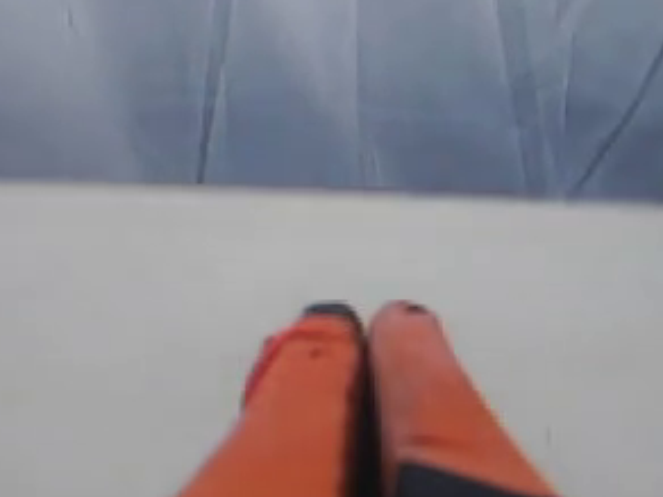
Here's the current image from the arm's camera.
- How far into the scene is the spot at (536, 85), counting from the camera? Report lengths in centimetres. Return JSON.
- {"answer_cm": 83}
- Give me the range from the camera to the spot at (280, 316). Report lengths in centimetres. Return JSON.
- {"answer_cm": 60}
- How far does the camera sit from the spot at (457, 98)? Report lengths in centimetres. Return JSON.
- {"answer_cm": 84}
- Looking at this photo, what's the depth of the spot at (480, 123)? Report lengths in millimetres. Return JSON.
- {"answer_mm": 851}
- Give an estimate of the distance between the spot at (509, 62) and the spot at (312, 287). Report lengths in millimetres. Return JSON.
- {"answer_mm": 296}
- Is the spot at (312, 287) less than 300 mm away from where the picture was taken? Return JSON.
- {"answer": false}
